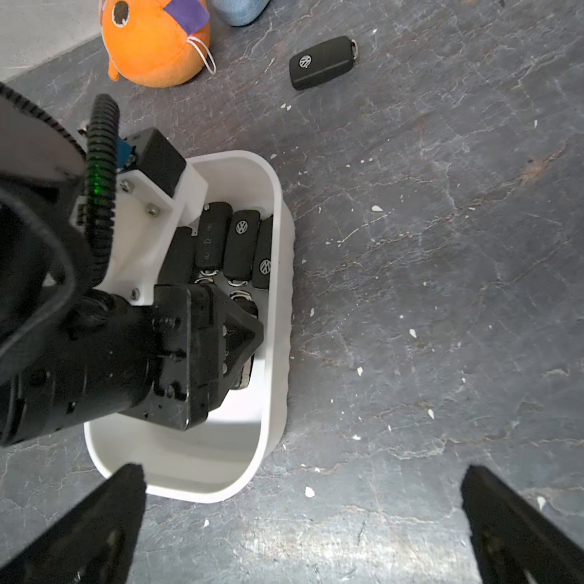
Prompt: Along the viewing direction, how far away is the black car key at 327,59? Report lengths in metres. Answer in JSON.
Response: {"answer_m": 0.318}

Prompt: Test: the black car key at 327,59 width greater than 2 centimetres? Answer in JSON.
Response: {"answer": true}

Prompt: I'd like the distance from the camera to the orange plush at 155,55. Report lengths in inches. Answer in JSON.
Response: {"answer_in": 13.1}

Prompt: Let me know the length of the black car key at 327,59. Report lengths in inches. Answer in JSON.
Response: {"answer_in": 2.7}

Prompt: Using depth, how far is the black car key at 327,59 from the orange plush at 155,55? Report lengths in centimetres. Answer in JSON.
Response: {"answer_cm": 17.4}

